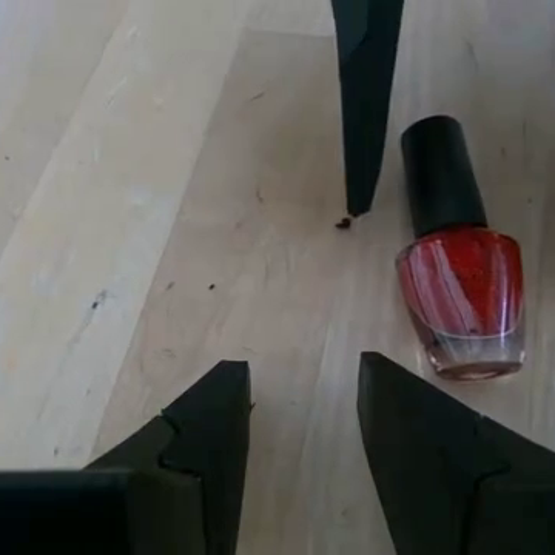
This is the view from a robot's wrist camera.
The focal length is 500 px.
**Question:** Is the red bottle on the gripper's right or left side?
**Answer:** That's right.

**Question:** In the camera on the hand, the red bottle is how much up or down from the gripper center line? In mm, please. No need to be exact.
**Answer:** Approximately 23 millimeters up.

